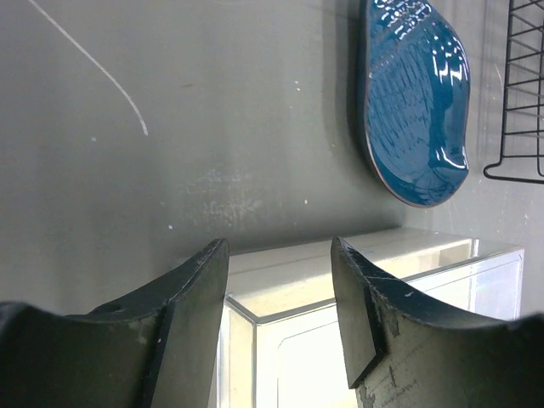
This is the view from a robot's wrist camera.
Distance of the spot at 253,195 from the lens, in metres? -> Approximately 0.230 metres
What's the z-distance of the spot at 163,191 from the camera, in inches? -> Approximately 7.7 inches
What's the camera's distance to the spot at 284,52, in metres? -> Approximately 0.233 metres
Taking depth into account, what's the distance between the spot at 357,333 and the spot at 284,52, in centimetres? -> Approximately 19.9 centimetres
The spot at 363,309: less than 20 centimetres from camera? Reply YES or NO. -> YES
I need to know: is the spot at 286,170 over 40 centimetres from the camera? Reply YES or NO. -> NO
